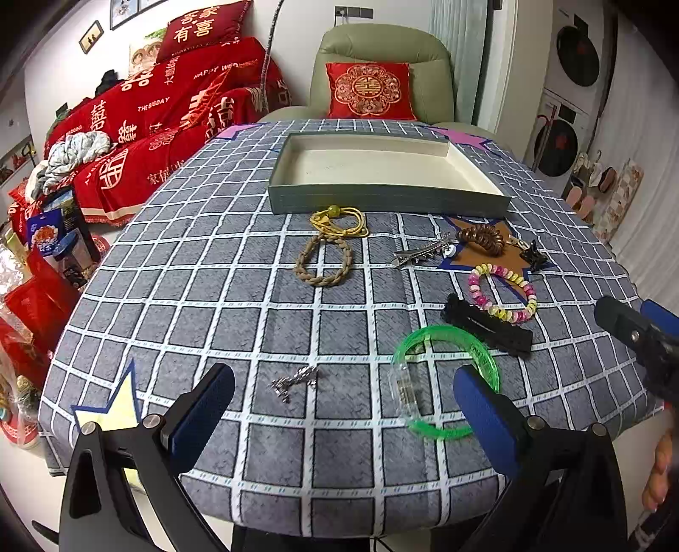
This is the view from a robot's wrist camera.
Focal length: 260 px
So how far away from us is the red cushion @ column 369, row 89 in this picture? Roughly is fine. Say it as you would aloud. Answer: Nine hundred forty-four millimetres
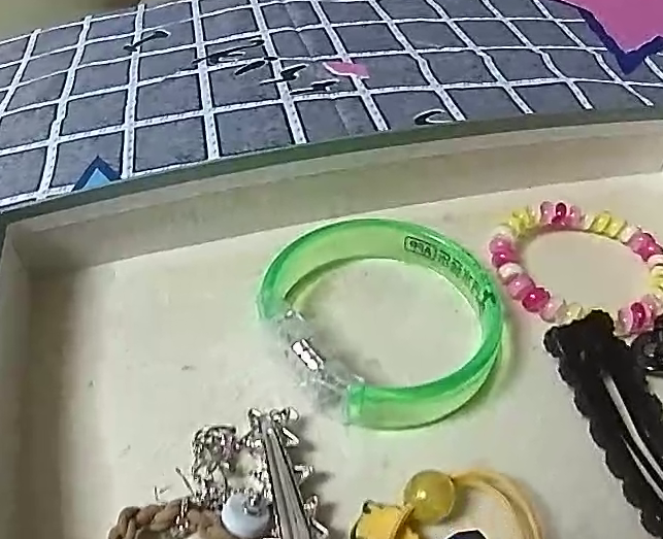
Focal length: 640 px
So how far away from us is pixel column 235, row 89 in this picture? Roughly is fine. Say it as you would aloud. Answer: Three hundred twenty-two millimetres
